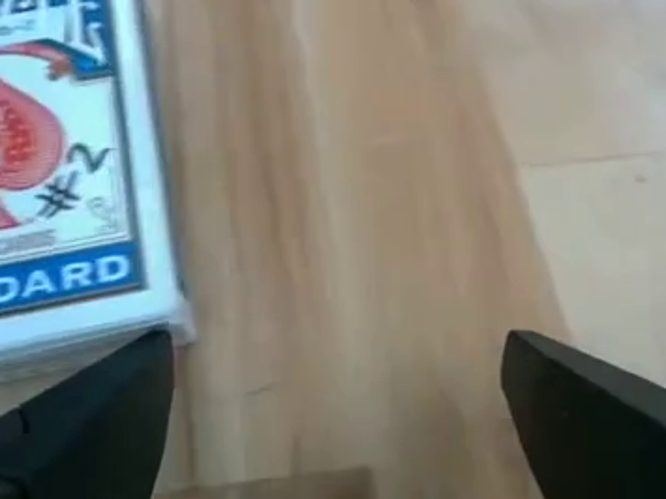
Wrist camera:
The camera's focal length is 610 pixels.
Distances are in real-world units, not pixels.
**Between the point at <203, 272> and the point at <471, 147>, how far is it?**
roughly 6.8 cm

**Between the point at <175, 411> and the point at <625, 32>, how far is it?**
roughly 14.5 cm

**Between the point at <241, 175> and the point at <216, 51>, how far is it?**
roughly 3.8 cm

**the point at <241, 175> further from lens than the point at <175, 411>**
yep

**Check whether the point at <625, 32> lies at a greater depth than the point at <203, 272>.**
yep

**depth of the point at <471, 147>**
roughly 14.3 cm

